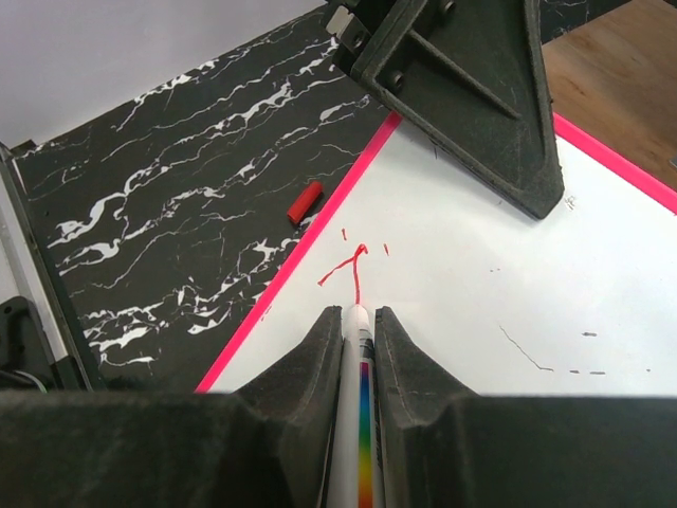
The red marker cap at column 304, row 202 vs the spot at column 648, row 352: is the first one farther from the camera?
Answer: Yep.
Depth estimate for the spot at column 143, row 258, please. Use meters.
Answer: Around 0.396 meters.
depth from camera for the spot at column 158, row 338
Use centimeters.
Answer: It's roughly 36.0 centimeters from the lens.
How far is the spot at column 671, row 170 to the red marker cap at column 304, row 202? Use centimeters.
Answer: That's roughly 31.0 centimeters.
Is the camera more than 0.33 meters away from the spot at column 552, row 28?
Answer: Yep.
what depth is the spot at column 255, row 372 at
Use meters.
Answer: 0.199 meters.
